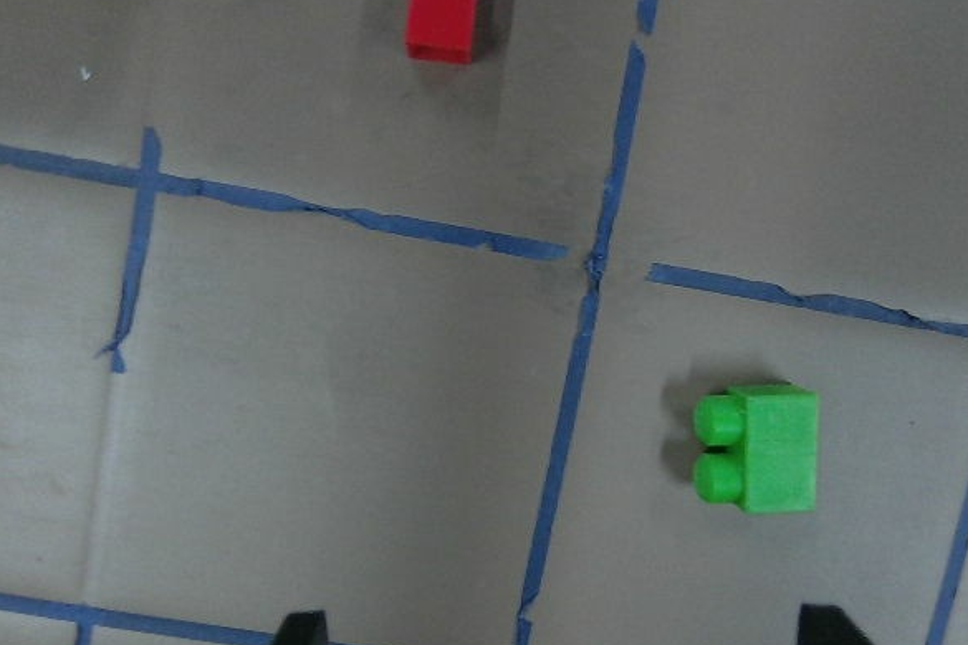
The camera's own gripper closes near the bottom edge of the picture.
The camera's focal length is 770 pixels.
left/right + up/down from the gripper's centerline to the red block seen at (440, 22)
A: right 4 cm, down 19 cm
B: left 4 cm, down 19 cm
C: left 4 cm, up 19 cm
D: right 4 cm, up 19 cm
C
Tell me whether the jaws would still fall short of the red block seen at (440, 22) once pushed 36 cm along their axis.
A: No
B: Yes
A
